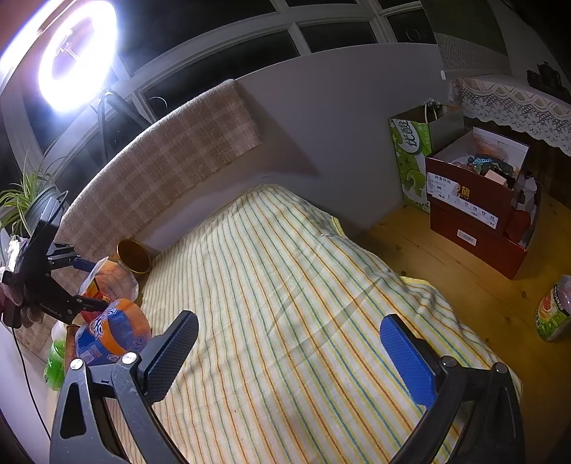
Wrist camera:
Prompt: Checking: how far is the surface at (150,251) from the surface at (394,257) (inches)?
Response: About 19.9 in.

Prompt: Work out how much farther the surface at (150,251) lies from the camera than the surface at (314,340) does. Use inches.
Response: About 8.2 in.

Prompt: Is it more than 40 in from the camera to the surface at (394,257)? Yes or no?
Response: No.

Prompt: Need the camera-distance difference: the surface at (251,169) minus the surface at (177,334). Use inches.
Response: About 10.9 in.

